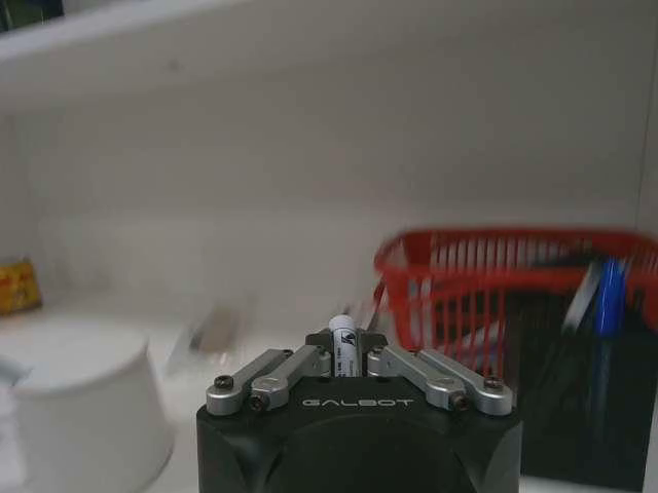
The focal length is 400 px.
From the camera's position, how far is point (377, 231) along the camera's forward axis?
0.55m

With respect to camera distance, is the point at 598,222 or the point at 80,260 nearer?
the point at 598,222

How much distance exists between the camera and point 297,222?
588 millimetres

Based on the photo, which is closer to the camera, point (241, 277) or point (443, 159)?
point (443, 159)

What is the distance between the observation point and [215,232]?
64.1cm

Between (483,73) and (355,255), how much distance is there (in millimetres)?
276

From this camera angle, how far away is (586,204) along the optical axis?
0.46 m

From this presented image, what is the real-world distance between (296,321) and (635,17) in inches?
20.63

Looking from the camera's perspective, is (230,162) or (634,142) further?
(230,162)

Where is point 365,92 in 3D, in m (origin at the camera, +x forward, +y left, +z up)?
(0.510, -0.053, 0.200)

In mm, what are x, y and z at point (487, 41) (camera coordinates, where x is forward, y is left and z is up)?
(446, -184, 234)

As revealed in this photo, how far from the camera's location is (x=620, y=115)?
0.43 meters

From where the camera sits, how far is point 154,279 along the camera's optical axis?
71.6 cm

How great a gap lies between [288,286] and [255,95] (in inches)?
11.12

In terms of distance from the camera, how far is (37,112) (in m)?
0.71

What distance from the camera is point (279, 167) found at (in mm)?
586

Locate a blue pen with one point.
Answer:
[608, 299]

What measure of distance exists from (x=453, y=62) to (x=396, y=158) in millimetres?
129
